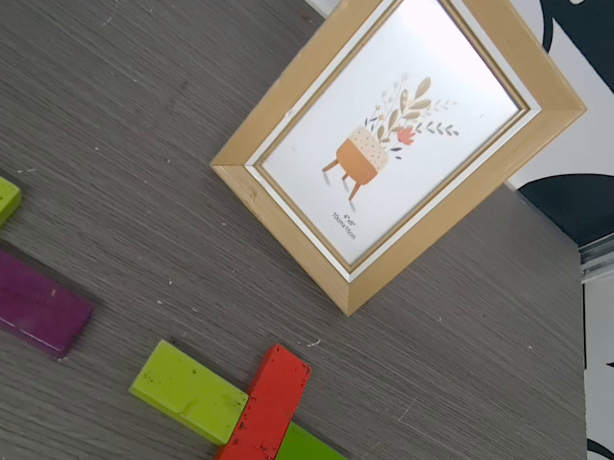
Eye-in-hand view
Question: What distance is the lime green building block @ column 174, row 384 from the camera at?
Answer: 238 mm.

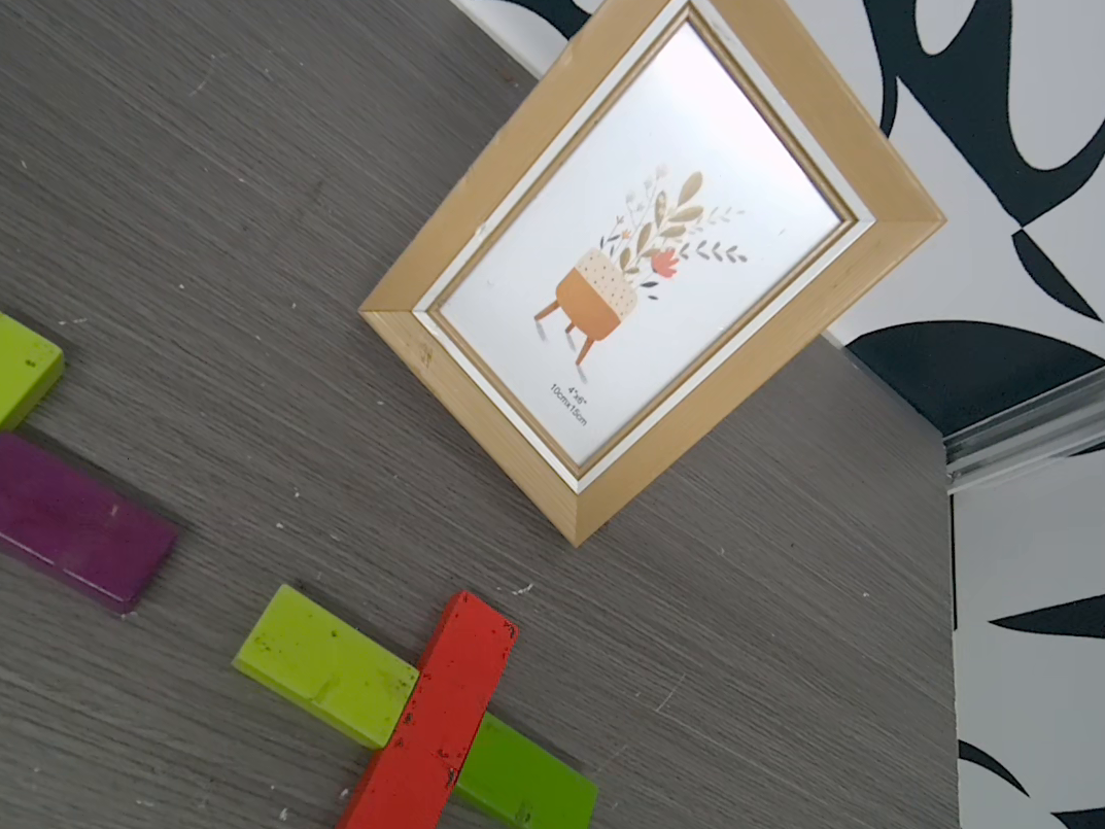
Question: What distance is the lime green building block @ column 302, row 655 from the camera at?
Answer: 242 mm.

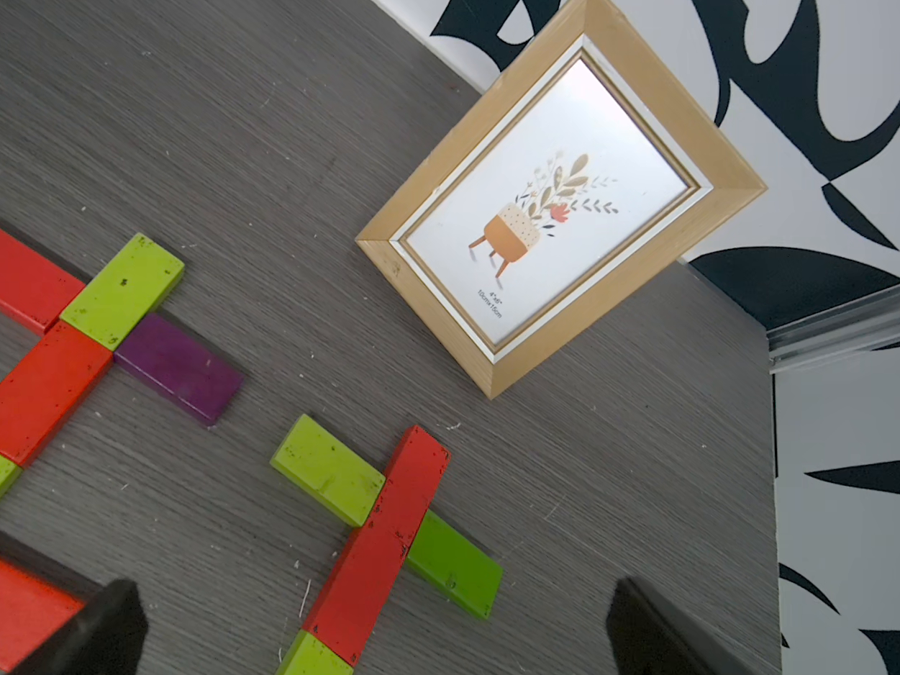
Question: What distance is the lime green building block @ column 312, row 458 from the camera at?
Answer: 263 mm.

